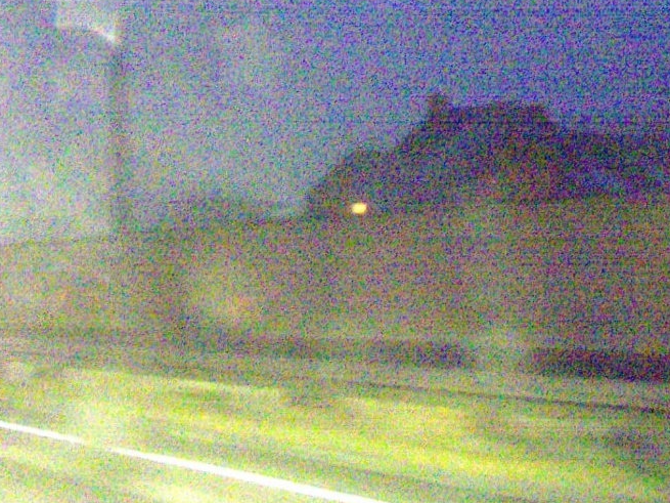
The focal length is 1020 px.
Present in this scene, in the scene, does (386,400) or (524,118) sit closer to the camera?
(386,400)

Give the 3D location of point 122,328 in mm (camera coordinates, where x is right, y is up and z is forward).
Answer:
(-2840, -1037, 15022)

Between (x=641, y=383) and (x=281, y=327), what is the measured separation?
5936mm

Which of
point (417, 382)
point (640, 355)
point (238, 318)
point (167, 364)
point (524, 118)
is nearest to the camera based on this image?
point (640, 355)

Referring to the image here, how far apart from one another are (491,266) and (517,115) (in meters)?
48.5

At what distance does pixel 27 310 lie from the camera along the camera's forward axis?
17.7m

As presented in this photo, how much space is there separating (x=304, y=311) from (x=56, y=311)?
6529 millimetres

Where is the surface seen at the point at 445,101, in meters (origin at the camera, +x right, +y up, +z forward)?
(6.53, 8.52, 60.07)

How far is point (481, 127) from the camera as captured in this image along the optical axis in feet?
187

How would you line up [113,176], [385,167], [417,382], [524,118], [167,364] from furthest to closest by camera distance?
[385,167] → [524,118] → [113,176] → [167,364] → [417,382]

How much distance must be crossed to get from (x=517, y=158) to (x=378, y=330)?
153 ft

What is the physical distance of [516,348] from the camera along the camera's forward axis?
890cm

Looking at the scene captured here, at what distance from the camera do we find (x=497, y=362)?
9.07 m

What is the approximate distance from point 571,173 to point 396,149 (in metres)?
11.1

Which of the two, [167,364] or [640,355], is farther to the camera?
[167,364]

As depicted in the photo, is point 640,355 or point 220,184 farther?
point 220,184

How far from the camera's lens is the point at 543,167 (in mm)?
57102

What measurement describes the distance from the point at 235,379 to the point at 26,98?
23.2 ft

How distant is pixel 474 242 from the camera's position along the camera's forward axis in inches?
367

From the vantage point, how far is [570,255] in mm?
8370

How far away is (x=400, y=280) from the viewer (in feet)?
33.4

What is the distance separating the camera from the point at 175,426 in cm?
1136

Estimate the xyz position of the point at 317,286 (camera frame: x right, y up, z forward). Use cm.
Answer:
(-15, -36, 1129)
